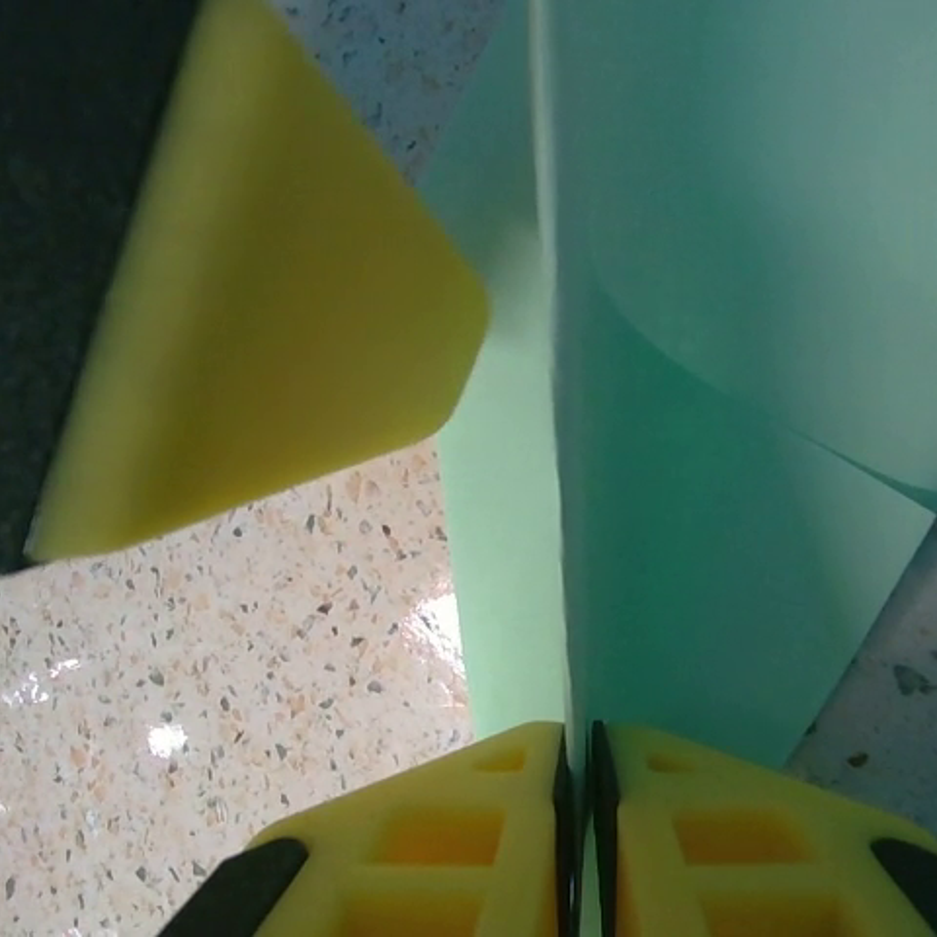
1. Can you confirm the jaws are lined up with the thin pale mint-green paper sheet at (x=828, y=213) to within 5 cm?
No
2. Depth estimate for the thin pale mint-green paper sheet at (x=828, y=213), please. Reply in plain English.
As far as I can tell, the thin pale mint-green paper sheet at (x=828, y=213) is 9.6 cm from the camera.
